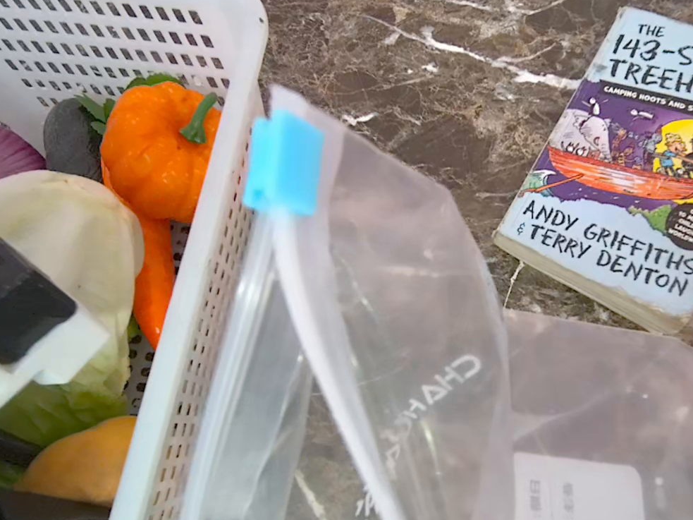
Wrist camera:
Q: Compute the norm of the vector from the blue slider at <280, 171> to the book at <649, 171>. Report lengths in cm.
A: ~28.7 centimeters
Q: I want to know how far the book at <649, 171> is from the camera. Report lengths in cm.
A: ~27.9 centimeters
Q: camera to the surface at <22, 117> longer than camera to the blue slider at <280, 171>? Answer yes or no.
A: Yes
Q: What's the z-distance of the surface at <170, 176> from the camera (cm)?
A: ~31.5 centimeters
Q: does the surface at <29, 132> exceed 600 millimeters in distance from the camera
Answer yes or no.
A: No
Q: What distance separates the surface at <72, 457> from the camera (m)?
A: ~0.269 meters
